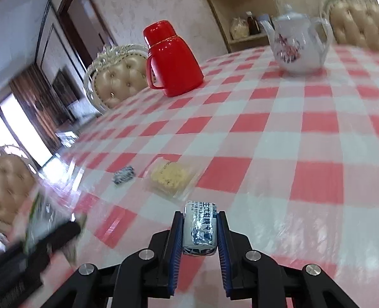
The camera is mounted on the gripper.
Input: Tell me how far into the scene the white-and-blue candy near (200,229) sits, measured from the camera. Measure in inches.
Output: 4.2 inches.
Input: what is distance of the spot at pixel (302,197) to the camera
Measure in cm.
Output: 15.8 centimeters.
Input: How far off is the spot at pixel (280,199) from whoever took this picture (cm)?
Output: 16.8 centimeters.
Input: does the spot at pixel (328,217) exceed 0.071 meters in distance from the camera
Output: Yes.
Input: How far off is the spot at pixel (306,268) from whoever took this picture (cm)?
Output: 6.0 centimeters.
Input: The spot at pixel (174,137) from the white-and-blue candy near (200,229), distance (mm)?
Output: 264 millimeters.
